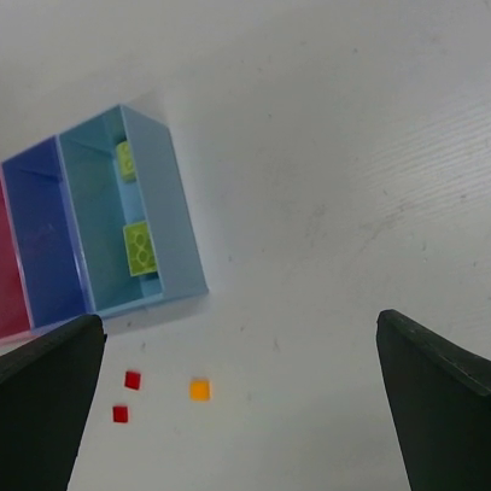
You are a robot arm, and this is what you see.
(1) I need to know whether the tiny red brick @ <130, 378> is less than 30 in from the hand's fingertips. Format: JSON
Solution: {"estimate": true}
